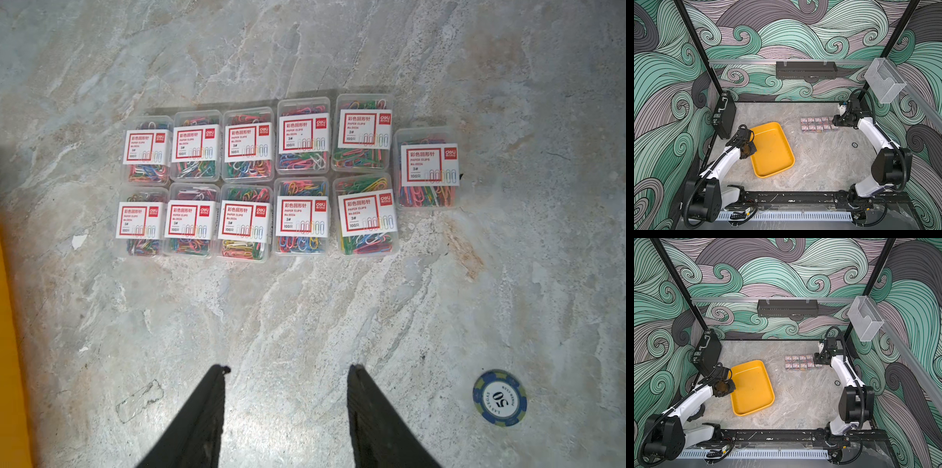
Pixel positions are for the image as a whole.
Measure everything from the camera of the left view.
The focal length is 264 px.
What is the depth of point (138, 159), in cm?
27.6
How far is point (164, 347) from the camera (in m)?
0.274
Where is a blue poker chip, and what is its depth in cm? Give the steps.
Pixel: (500, 399)
Edge pixels: (483, 417), (518, 379)
Apparent size = sqrt((518 - 483)^2 + (417 - 379)^2) = 52 px
Actual size: about 4.2 cm
Depth = focal length * actual size / apparent size = 264 * 4.2 / 52 = 21.3 cm
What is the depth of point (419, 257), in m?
0.249
